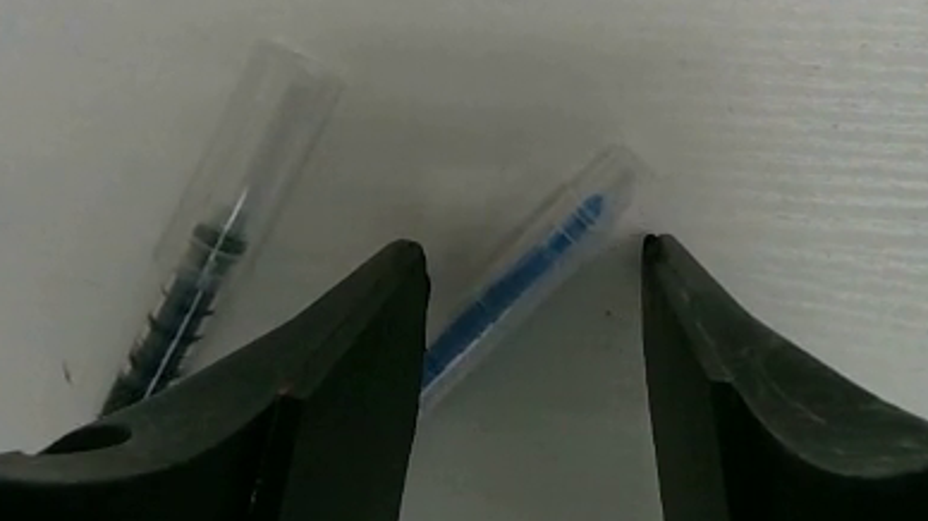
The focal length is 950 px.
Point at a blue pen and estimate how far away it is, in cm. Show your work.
Pixel: (563, 221)
Opposite edges: (495, 251), (544, 300)
Size in pixels = sqrt((544 - 495)**2 + (300 - 251)**2) = 69 px
Actual size ~ 1.1 cm
Depth = focal length * actual size / size in pixels = 950 * 1.1 / 69 = 15.1 cm
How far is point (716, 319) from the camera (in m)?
0.106
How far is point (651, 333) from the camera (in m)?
0.133
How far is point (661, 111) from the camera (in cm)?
14.9
